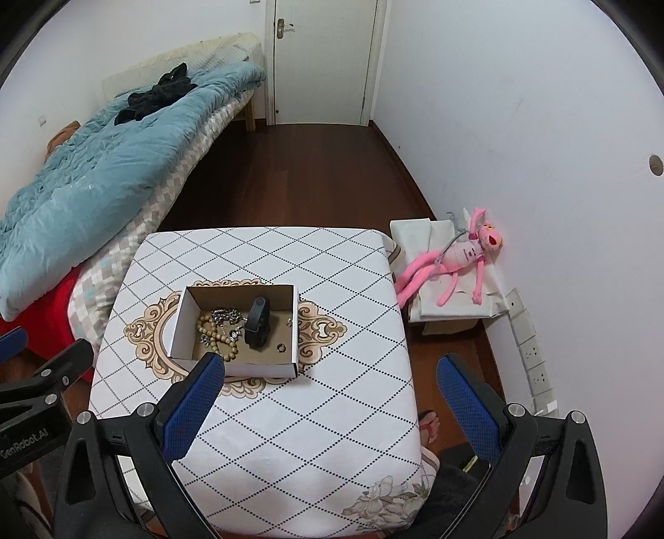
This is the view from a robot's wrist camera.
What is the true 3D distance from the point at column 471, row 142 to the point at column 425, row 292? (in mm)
624

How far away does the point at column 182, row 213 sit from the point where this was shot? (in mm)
1201

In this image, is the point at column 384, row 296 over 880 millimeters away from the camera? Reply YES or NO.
NO

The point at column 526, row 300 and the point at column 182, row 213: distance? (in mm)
1581

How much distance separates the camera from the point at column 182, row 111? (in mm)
730

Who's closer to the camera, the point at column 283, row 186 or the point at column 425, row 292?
point at column 425, row 292

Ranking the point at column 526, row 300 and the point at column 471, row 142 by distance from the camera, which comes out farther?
point at column 471, row 142

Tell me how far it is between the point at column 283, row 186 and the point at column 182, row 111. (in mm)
733

